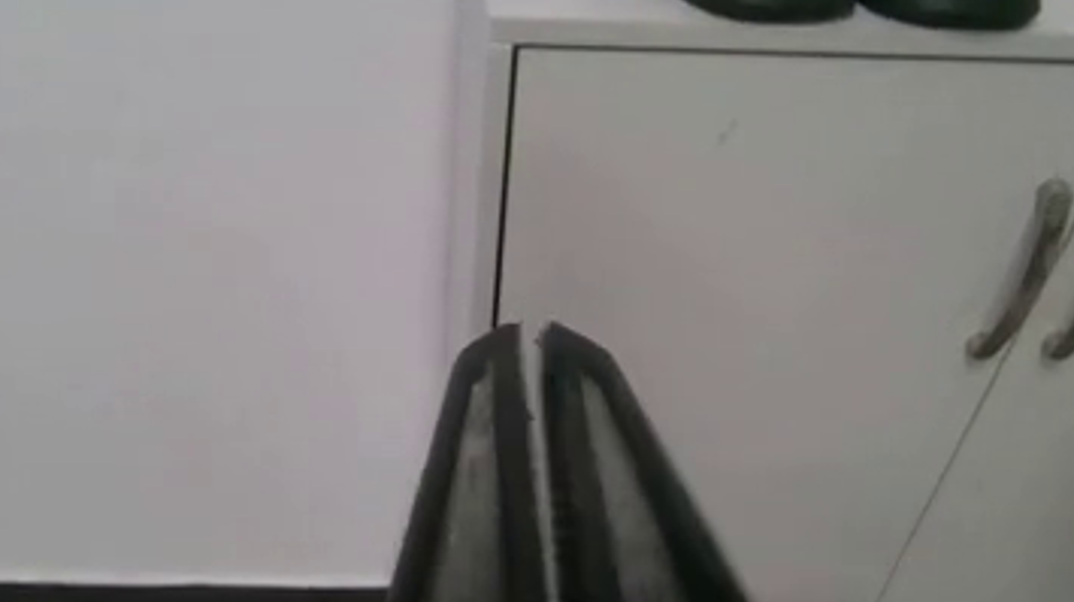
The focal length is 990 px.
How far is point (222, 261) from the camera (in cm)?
81.3
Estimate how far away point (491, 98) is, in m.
0.404
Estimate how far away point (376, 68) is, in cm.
71.4
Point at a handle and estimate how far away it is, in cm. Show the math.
Pixel: (1054, 192)
Endpoints: (986, 357), (1067, 182)
Size in the image = √((1067 - 986)² + (357 - 182)²) = 193 px
Physical size ≈ 9.5 cm
Depth = focal length × physical size / size in the image = 990 × 9.5 / 193 = 48.7 cm
